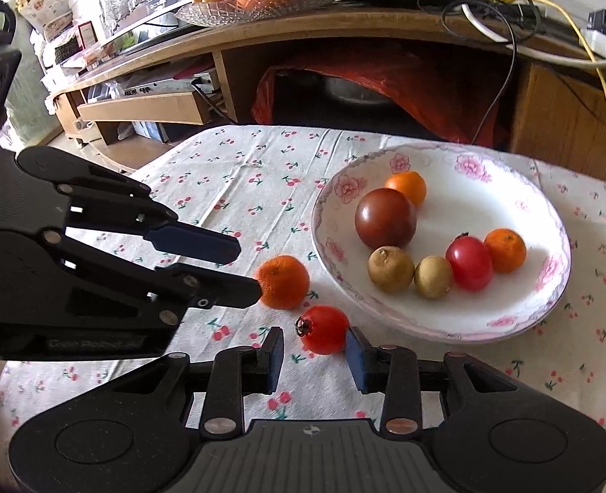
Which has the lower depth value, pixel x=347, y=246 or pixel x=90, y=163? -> Pixel x=90, y=163
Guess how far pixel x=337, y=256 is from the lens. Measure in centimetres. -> ~19.4 centimeters
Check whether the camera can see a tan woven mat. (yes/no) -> No
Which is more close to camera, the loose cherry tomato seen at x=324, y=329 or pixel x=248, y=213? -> The loose cherry tomato seen at x=324, y=329
